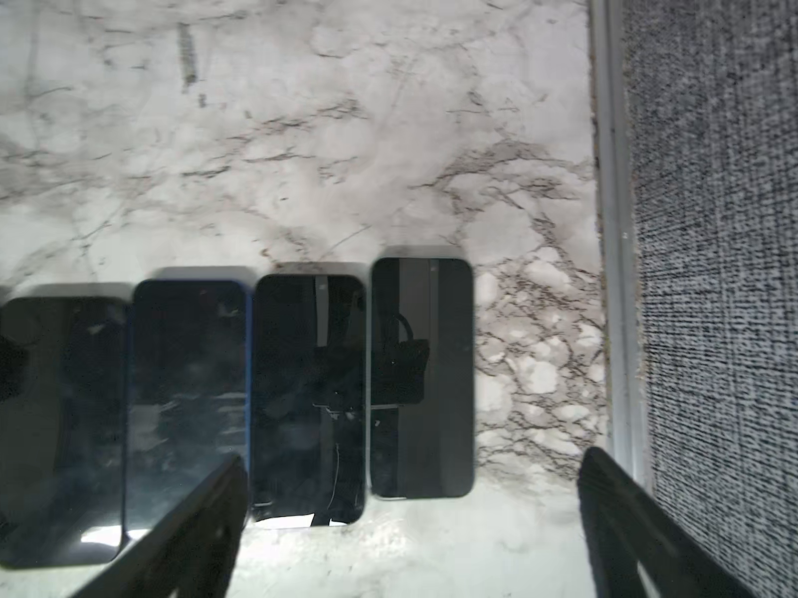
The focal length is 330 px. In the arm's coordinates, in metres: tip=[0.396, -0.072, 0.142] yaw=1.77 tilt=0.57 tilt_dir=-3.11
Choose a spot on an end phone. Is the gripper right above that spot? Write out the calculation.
End phone: pixel (423, 377)
Where the gripper would land: (369, 390)
Gap right in the image ≈ 0.035 m
Gap up in the image ≈ 0.007 m
Image right, in the arm's axes = (cos(yaw), sin(yaw)) = (cos(1.77), sin(1.77)) = (-0.198, 0.980)
Image up, in the arm's axes = (-sin(yaw), cos(yaw)) = (-0.980, -0.198)
Move = gap right × image right + gap up × image up = 0.035 × (-0.198, 0.980) + 0.007 × (-0.980, -0.198) = (-0.014, 0.033) m
Target = tip + move = (0.396, -0.072) + (-0.014, 0.033) = (0.382, -0.039) m
Distance to move = √((-0.014)² + 0.033²) = 0.036 m
Lined up (within 0.02 m)? 0.036 ≥ 0.02, so no
